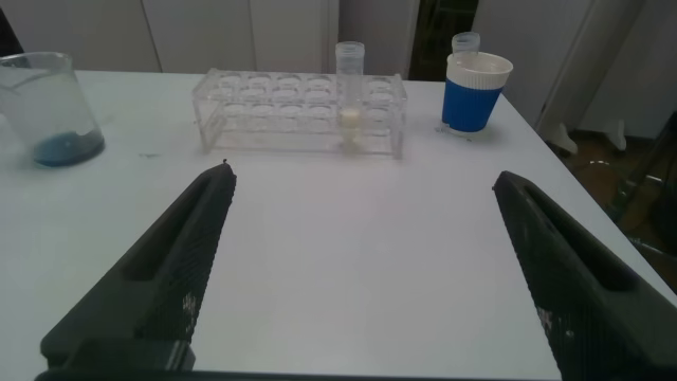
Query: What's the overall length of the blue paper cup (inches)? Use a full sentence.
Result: Along its longest axis, the blue paper cup measures 3.8 inches.
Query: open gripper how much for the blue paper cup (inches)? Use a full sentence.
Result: The width of the blue paper cup is 2.4 inches.
